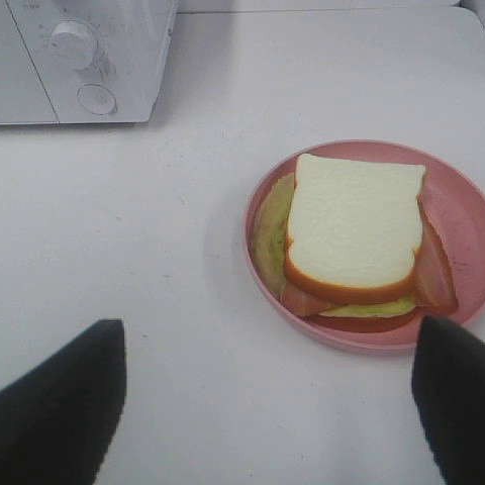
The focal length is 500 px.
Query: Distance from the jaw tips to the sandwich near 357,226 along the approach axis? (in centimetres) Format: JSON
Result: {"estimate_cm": 25.1}
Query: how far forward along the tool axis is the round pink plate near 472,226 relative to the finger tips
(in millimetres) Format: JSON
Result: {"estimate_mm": 295}
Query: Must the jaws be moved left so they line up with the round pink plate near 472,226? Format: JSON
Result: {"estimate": false}
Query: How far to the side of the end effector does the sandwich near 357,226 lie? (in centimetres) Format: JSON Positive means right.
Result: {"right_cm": 7.1}
